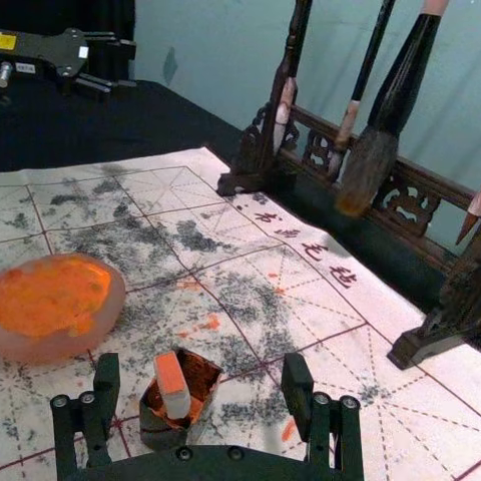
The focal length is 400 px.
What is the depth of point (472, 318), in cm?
26.4
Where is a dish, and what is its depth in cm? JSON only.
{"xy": [50, 307], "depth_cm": 26.4}
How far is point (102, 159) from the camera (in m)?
0.504
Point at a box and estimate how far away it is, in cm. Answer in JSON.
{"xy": [205, 377], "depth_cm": 20.4}
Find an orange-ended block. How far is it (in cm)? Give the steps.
Location: (172, 384)
Edge pixels: (158, 390), (186, 382)
Span in the image = √((186 - 158)² + (390 - 382)²) = 29 px
Actual span ≈ 1.1 cm
Distance from the camera = focal length × actual span / span in the image = 400 × 1.1 / 29 = 15.2 cm
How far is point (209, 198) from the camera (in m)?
0.441
